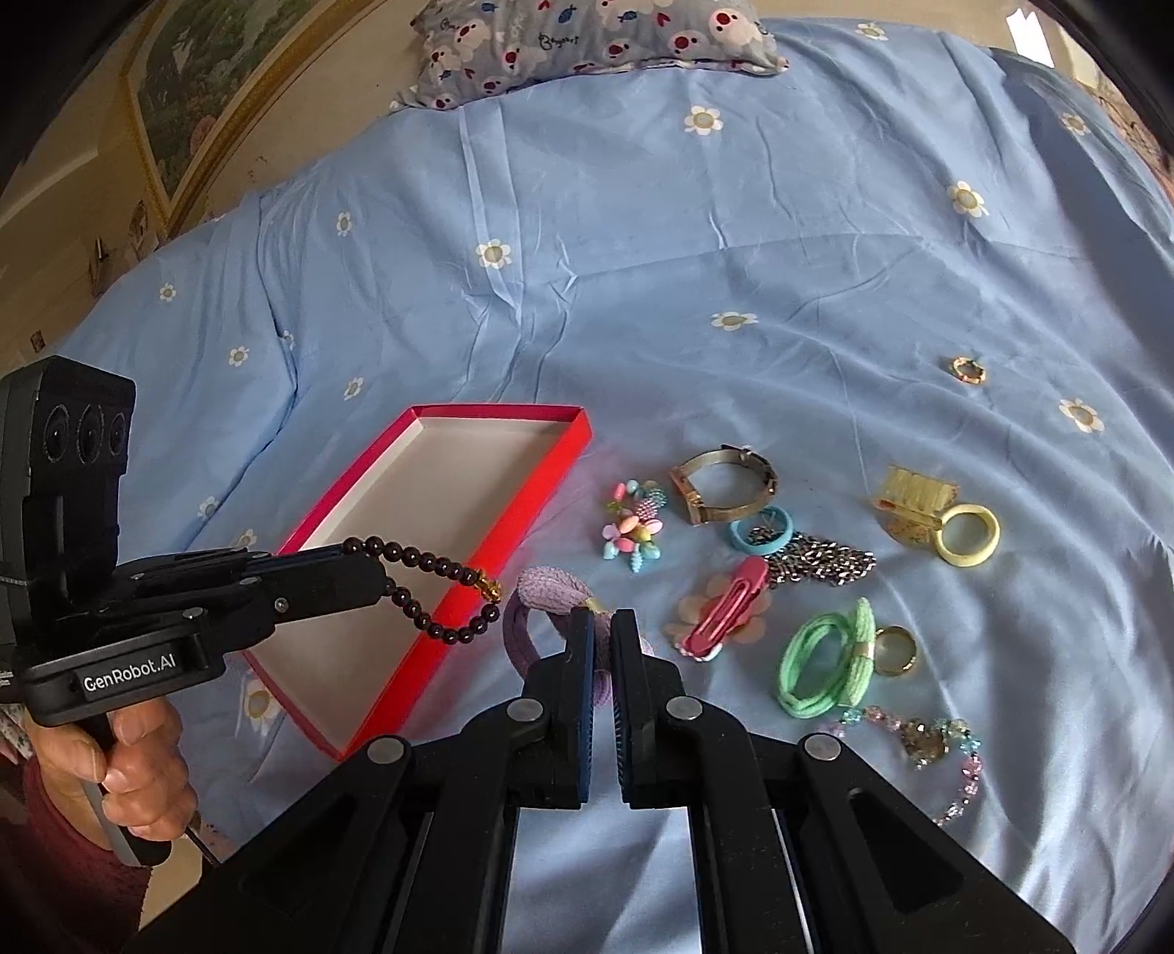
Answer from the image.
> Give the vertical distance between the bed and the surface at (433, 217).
190 millimeters
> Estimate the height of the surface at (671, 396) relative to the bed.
0 millimeters
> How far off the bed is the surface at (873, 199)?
87 millimeters
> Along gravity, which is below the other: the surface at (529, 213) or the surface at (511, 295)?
the surface at (511, 295)
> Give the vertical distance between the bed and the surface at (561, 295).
31 millimeters
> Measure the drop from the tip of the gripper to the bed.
73 millimeters
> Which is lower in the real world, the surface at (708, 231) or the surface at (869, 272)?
the surface at (869, 272)
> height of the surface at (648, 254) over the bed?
50 millimeters
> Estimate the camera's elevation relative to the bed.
184 millimeters
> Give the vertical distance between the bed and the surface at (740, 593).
0 millimeters
